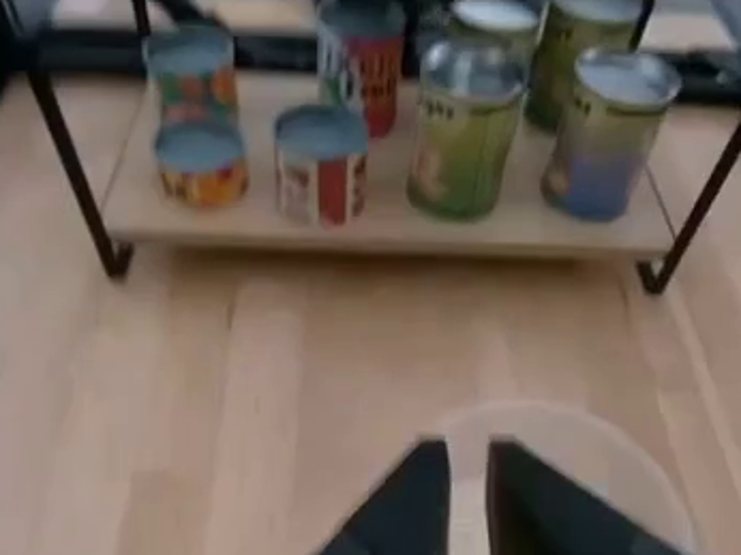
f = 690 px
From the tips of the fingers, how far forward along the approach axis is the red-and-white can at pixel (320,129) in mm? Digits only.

385

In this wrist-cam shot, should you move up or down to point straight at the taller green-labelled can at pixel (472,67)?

up

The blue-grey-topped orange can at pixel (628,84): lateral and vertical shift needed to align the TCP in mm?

132 right and 62 up

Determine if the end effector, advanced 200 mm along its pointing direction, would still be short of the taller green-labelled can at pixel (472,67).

yes

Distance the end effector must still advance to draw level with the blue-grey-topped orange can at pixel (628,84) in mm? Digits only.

379

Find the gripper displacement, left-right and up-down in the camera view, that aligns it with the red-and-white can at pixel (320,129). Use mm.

68 left and 34 up

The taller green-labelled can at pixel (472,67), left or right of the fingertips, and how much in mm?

31 right

